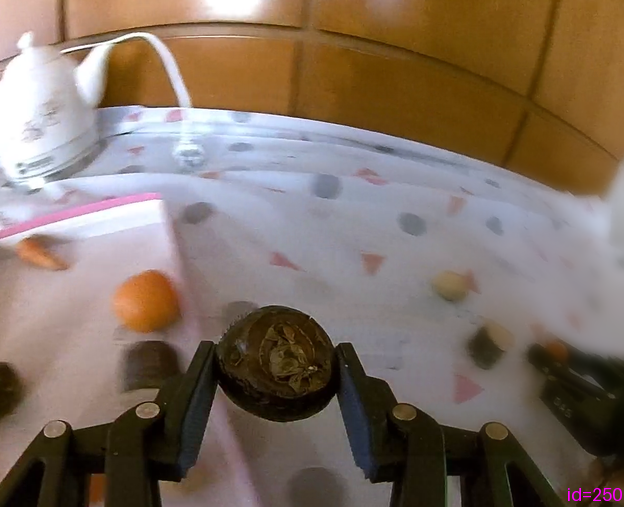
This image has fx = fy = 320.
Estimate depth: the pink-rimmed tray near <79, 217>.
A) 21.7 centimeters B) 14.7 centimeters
A)

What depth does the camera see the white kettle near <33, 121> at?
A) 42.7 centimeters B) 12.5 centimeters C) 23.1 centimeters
C)

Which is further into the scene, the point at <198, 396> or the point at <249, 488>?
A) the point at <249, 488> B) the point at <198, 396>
A)

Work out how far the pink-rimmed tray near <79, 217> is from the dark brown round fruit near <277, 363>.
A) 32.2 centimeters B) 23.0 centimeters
B)

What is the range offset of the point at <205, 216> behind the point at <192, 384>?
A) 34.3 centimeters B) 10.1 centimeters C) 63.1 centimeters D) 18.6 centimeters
D)

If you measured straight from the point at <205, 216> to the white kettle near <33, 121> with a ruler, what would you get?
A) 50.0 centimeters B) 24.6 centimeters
B)

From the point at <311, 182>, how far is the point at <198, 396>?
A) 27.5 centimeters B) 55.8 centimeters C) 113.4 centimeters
A)

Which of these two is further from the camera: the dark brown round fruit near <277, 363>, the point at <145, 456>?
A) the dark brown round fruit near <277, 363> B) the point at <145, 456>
A)

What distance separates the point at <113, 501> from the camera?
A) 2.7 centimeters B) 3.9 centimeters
B)

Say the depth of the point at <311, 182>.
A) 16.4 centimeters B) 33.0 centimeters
B)

